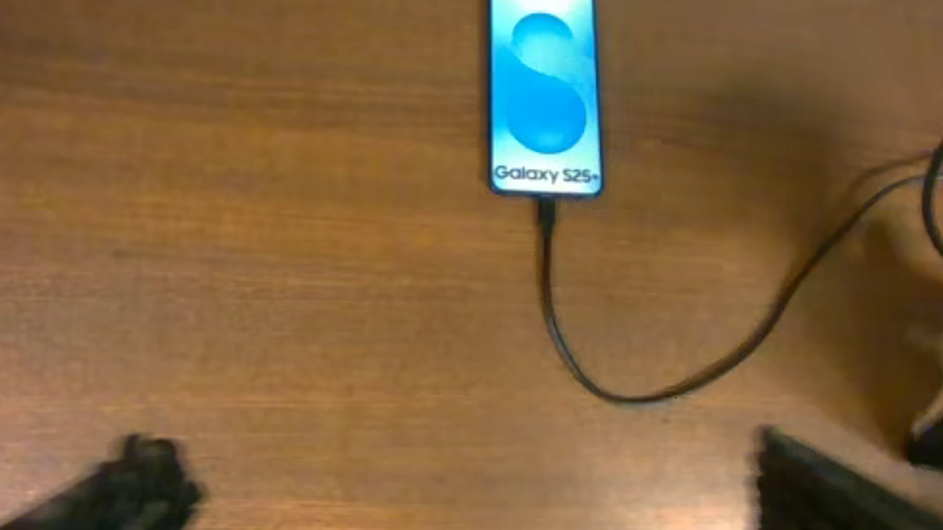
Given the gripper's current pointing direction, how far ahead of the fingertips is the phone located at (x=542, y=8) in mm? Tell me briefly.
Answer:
That'd be 389mm.
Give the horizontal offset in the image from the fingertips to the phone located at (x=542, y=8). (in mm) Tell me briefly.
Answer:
Roughly 45mm to the right.
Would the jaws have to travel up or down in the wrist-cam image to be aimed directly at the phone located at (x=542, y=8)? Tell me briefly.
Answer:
Camera frame says up.
